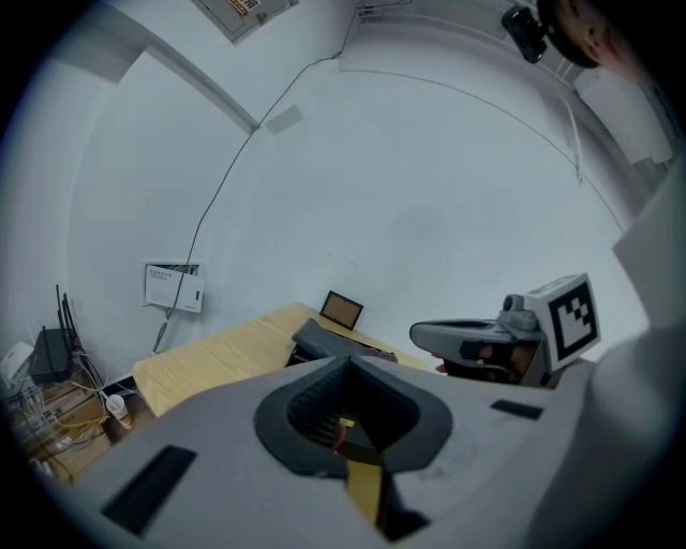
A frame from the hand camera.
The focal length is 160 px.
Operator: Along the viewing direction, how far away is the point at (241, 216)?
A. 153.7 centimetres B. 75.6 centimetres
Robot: B
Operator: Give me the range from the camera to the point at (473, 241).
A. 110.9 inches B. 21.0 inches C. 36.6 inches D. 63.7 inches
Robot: B
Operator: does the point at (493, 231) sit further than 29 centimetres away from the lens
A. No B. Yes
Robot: B
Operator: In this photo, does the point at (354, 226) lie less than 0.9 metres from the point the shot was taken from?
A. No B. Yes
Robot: B
